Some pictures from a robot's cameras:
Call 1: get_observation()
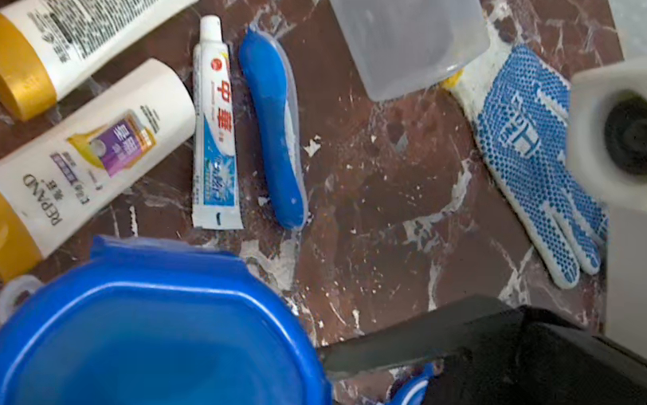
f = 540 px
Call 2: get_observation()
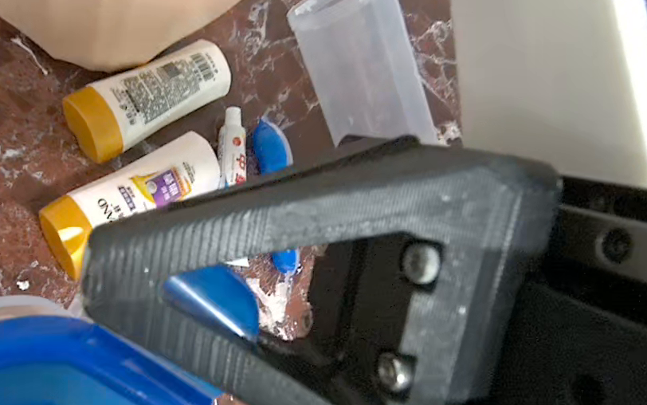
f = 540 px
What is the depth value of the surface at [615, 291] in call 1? Its depth is about 173 mm.
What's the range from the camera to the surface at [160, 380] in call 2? 110 mm.
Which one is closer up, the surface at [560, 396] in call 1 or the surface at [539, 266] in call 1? Looks like the surface at [560, 396] in call 1.
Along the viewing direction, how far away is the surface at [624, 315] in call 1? Looks like 172 mm.
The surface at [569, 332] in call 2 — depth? Depth: 108 mm.
